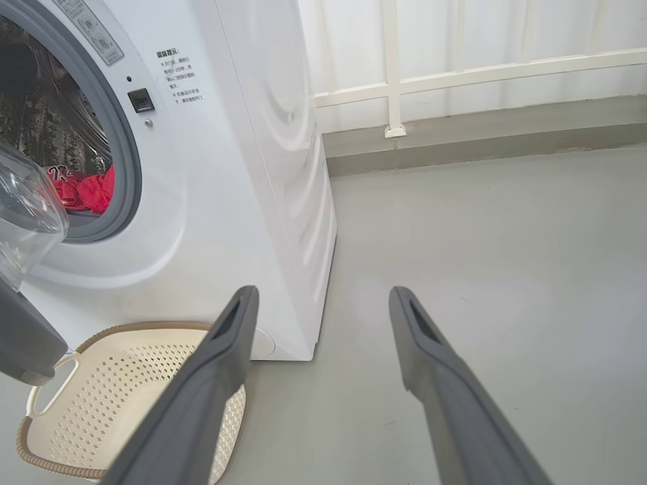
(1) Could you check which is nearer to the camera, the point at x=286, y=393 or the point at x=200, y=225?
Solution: The point at x=200, y=225.
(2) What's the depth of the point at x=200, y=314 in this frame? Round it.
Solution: About 54 cm.
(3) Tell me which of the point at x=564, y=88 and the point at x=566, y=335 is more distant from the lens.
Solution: The point at x=564, y=88.
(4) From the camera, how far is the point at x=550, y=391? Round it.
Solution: About 50 cm.
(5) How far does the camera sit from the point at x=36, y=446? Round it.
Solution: About 42 cm.
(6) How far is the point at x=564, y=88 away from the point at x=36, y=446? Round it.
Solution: About 177 cm.
